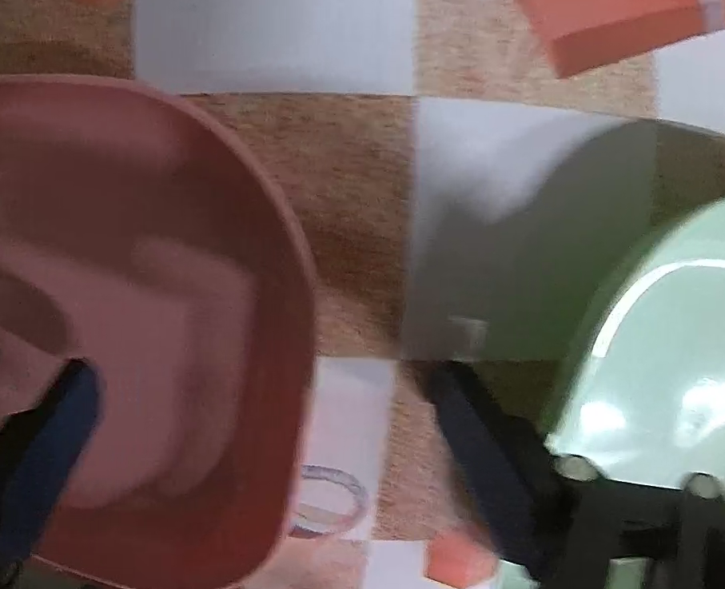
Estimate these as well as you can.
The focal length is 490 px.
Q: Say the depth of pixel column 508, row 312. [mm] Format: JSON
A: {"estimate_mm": 136}
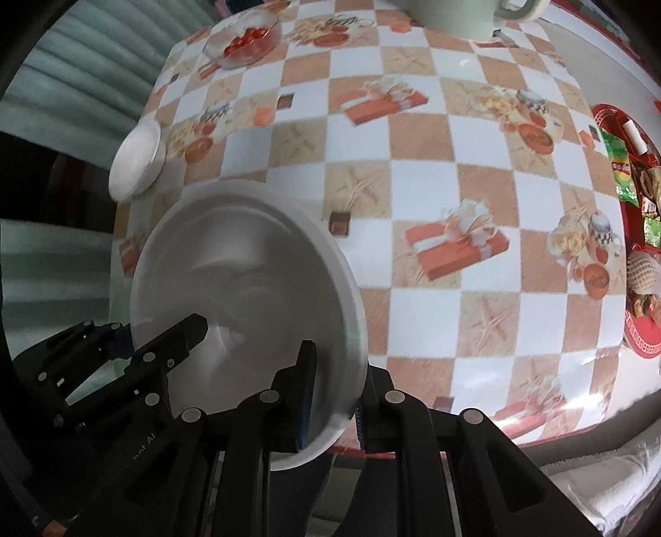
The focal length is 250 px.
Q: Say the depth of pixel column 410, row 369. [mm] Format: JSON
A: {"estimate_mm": 224}
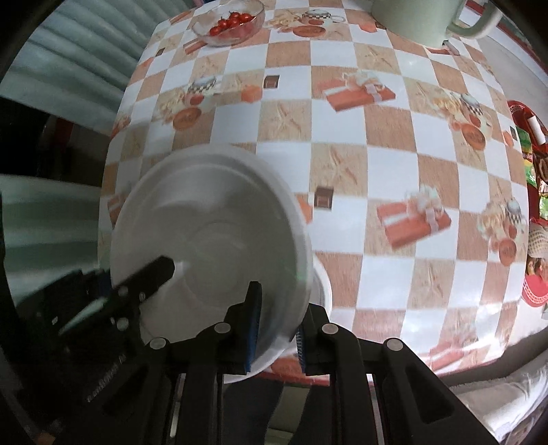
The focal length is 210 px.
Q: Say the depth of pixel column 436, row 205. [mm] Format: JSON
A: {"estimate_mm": 202}
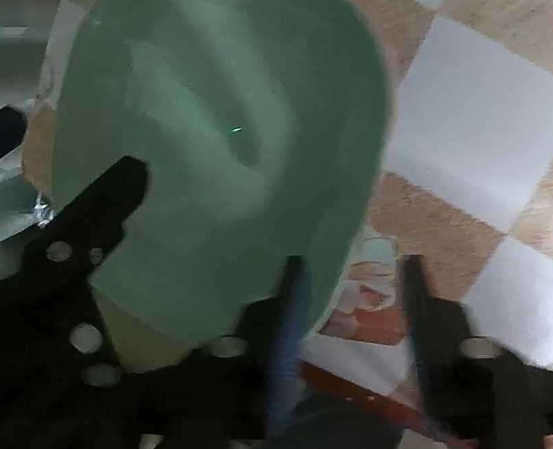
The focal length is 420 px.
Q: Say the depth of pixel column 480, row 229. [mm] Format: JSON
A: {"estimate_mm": 164}
